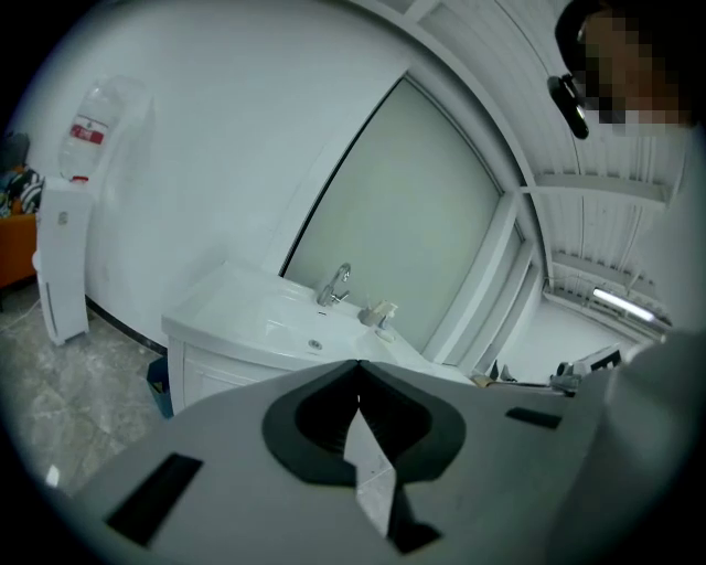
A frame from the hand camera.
Q1. I want to know how far pixel (354, 137) is from the camera.
A1. 81.5 cm

Q2. I want to know how far the faucet located at (328, 294) is from the camera.
A2. 84.6 cm

Q3. I want to know how far pixel (217, 379) is from the camera.
A3. 34.9 cm

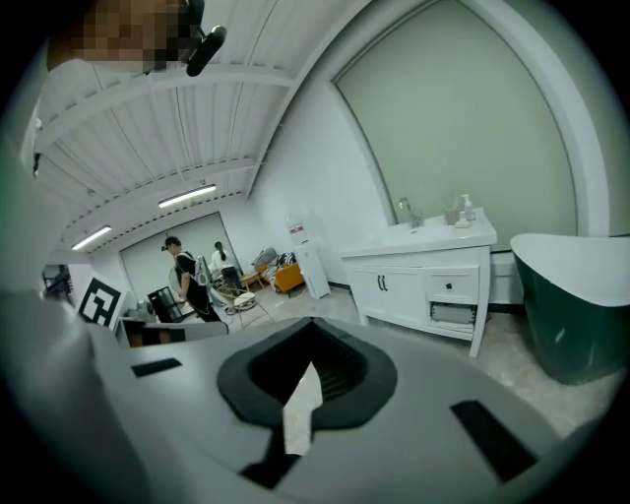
Q4. I want to know how far the cabinet located at (414, 280) is from the camera.
A4. 77.3 cm

Q5. I want to know how far pixel (338, 116) is from the camera.
A5. 119.7 cm

Q6. I want to know how far pixel (303, 246) is from the camera.
A6. 214.4 cm

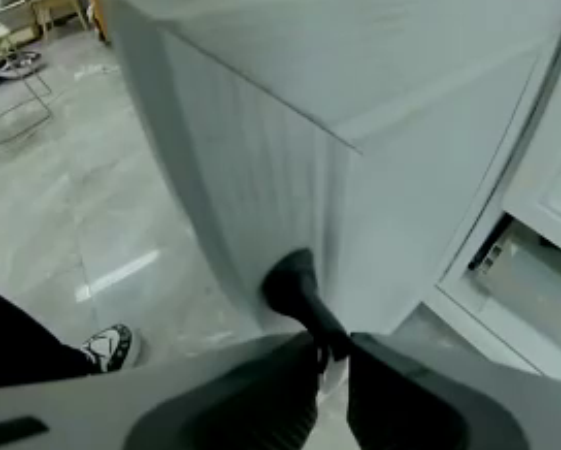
Q7. I want to know how far pixel (510, 292) is from the camera.
A7. 34.7 cm

Q8. I want to know how far pixel (176, 259) is from the camera.
A8. 80.6 cm

Q9. I want to know how far pixel (487, 207) is from the camera.
A9. 28.8 cm

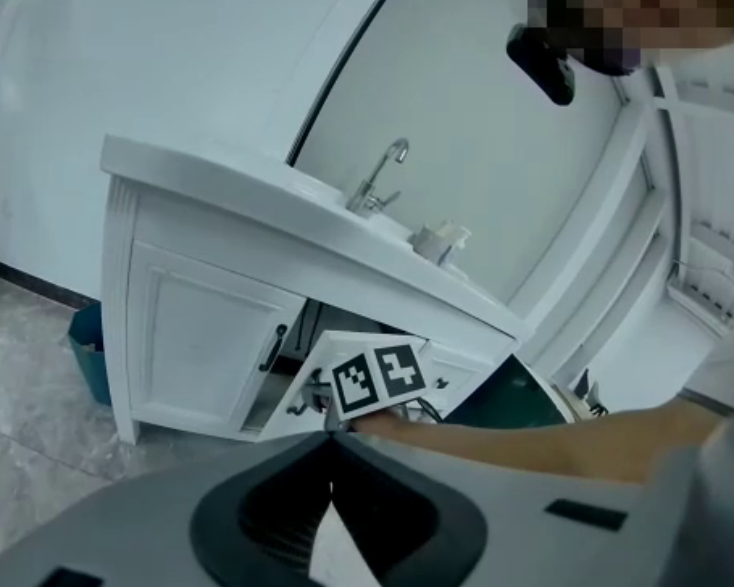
Q10. I want to know how far pixel (258, 181) is from the camera.
A10. 26.1 cm

Q11. I want to know how far the white sink cabinet located at (208, 252) is from the camera.
A11. 30.5 cm

Q12. I want to know how far pixel (431, 363) is from the camera.
A12. 57.1 cm

